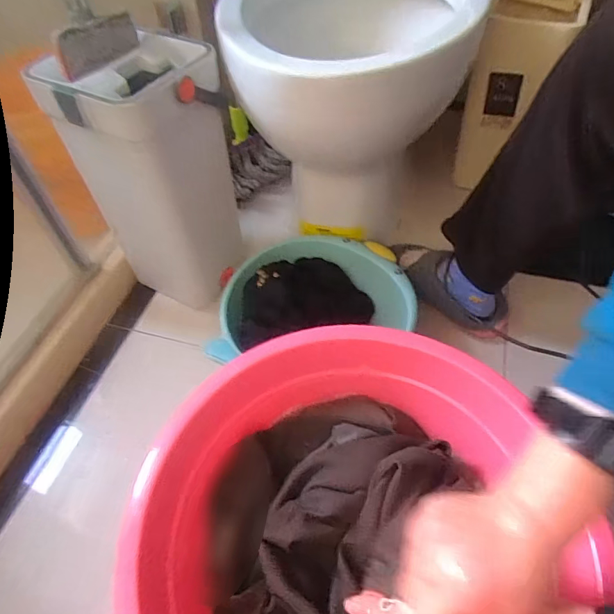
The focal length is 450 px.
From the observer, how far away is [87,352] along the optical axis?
0.726 metres

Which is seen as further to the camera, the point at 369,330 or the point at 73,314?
the point at 73,314

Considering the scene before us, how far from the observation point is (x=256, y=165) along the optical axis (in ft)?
3.196

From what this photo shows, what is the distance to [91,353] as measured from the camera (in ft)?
2.365

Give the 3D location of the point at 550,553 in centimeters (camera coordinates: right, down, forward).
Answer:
(14.7, 14.9, 26.7)

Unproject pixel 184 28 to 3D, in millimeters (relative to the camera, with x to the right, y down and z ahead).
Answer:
(-243, -553, 887)

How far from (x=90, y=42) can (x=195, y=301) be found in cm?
40.0

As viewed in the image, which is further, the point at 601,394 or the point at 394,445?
the point at 394,445

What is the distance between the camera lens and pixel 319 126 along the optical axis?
0.545 metres

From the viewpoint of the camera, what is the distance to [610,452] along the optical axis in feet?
0.877

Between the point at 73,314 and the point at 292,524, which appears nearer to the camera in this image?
the point at 292,524

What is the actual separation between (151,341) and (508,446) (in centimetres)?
55.8

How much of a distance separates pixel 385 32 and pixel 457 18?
11.4cm

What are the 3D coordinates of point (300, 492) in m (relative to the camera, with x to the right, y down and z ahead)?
(-0.007, 0.197, 0.474)

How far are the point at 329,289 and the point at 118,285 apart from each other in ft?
1.207

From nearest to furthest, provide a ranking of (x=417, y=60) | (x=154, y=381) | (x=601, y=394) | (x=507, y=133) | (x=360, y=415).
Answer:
1. (x=601, y=394)
2. (x=417, y=60)
3. (x=360, y=415)
4. (x=154, y=381)
5. (x=507, y=133)

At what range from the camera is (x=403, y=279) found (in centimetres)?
69.8

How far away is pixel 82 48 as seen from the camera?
1.719ft

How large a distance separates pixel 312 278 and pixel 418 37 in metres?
0.438

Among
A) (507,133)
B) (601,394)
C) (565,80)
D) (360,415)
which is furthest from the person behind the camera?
(507,133)

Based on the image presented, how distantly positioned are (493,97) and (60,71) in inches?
27.59

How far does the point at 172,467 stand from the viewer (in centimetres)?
46.3

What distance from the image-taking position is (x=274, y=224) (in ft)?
3.082
